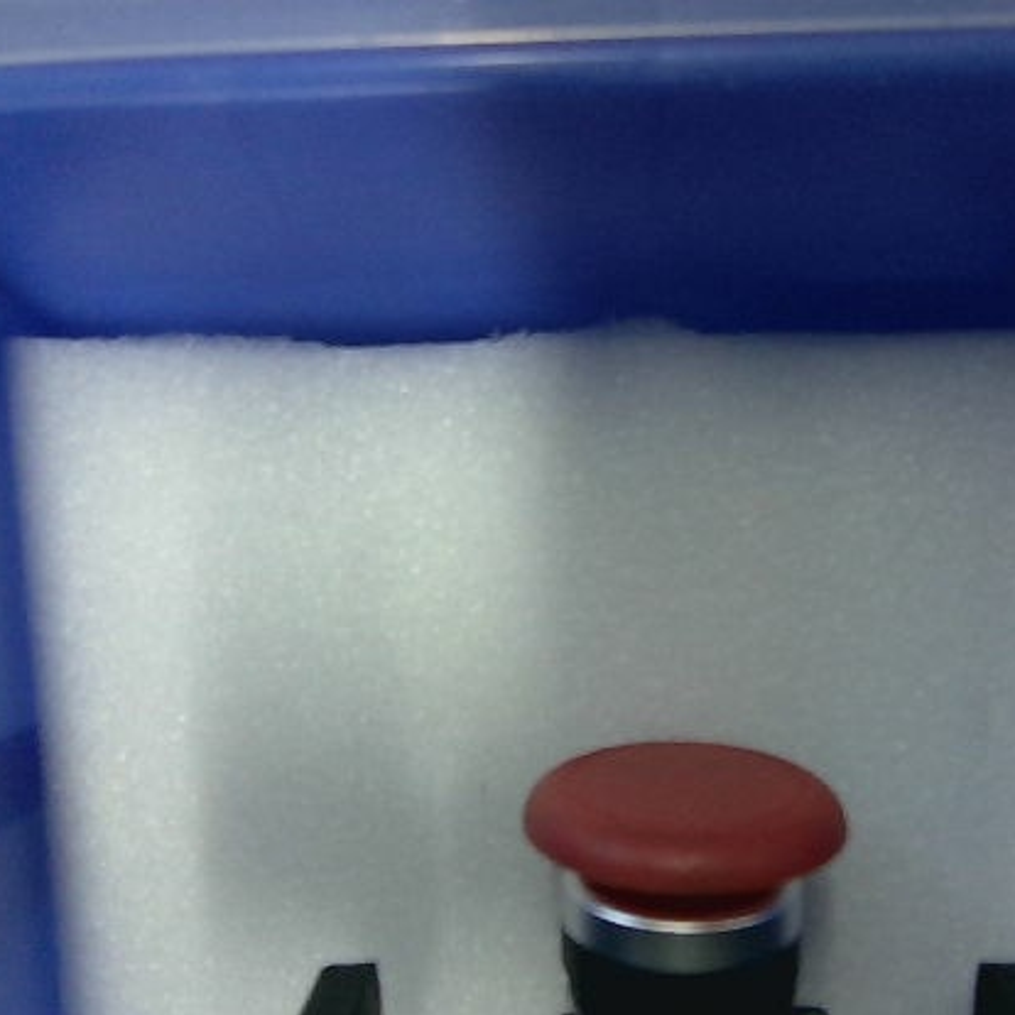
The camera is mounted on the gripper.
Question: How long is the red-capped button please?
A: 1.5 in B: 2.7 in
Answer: A

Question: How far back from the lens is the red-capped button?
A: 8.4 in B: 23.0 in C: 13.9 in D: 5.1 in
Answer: D

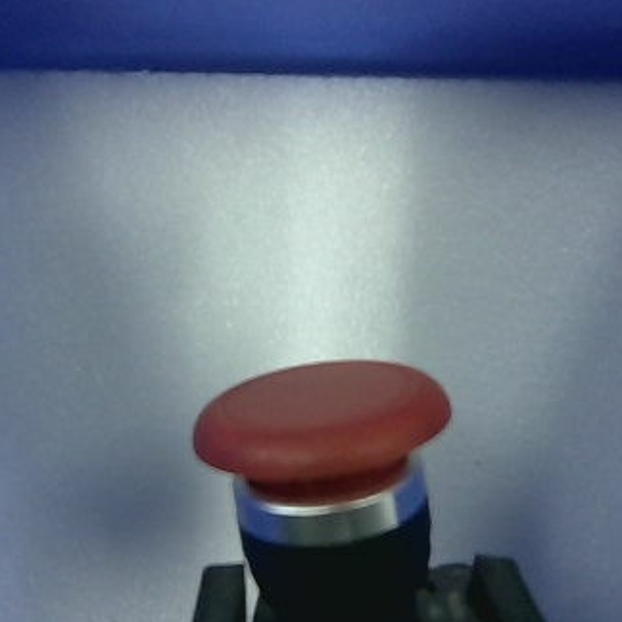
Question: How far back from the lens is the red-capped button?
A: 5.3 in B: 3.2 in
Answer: A

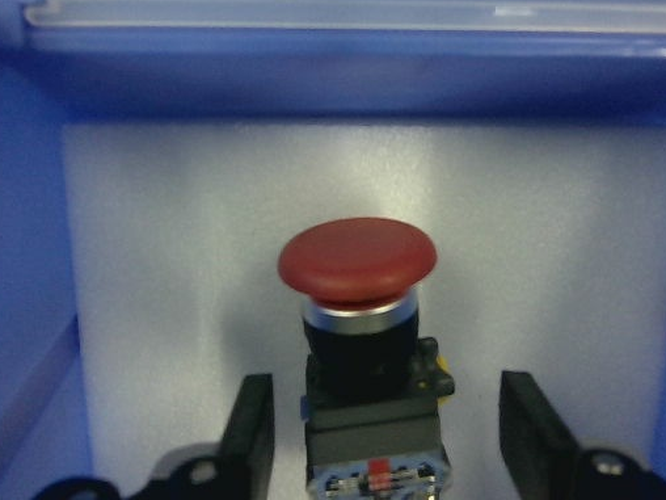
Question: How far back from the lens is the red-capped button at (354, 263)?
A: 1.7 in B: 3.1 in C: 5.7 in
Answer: C

